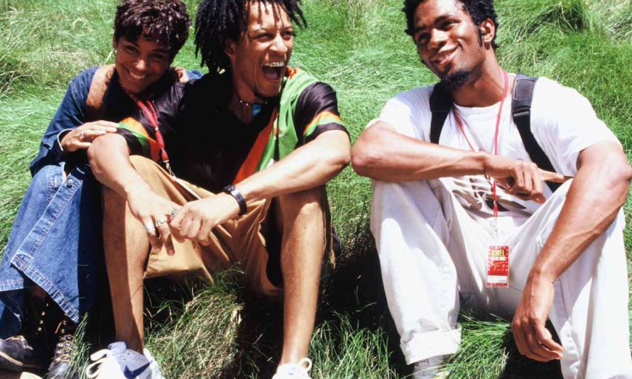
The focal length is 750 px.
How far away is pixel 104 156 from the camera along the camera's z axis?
3.20 metres

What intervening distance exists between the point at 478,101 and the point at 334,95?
66 centimetres

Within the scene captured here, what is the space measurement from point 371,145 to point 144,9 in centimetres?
138

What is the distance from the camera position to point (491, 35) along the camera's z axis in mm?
3654

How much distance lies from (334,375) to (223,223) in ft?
2.71

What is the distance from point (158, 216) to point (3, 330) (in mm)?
1134

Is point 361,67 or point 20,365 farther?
point 361,67

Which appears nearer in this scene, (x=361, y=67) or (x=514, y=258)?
(x=514, y=258)

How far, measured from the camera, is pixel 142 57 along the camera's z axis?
3650 millimetres

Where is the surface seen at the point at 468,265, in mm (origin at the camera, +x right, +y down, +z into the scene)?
(653, 324, 3208)

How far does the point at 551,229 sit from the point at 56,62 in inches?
166

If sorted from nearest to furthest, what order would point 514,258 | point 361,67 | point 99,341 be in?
point 514,258 → point 99,341 → point 361,67

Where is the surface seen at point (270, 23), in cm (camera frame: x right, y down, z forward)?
(-21, -77, 346)

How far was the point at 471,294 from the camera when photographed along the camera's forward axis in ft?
10.8

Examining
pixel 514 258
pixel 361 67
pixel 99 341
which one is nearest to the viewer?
pixel 514 258

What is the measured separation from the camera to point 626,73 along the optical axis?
15.8 ft

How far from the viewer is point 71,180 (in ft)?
11.5

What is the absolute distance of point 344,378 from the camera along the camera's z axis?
10.7 feet

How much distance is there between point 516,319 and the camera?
2781 millimetres

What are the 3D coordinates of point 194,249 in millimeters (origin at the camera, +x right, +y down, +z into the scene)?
(-569, 280, 3494)

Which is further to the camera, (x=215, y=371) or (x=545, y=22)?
(x=545, y=22)

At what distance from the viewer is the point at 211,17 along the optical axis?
3618 millimetres

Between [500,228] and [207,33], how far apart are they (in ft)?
5.51
